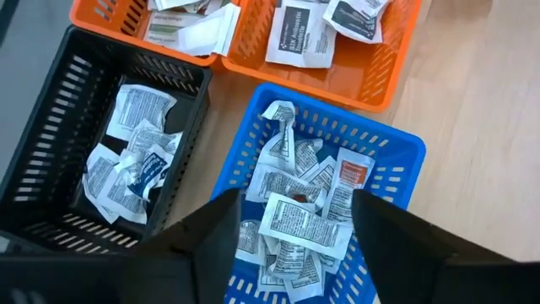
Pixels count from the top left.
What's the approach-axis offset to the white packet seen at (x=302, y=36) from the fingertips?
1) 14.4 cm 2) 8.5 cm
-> 1)
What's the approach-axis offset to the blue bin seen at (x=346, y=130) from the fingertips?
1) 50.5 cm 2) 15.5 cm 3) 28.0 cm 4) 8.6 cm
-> 4)
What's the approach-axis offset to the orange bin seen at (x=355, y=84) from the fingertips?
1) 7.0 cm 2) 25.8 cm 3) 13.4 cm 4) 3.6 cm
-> 3)
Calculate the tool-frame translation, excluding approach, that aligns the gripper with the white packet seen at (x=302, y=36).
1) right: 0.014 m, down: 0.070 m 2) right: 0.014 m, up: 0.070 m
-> 2)
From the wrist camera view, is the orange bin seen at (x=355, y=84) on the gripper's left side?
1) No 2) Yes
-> 1)
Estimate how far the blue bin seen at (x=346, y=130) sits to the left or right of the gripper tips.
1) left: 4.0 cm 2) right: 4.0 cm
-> 2)
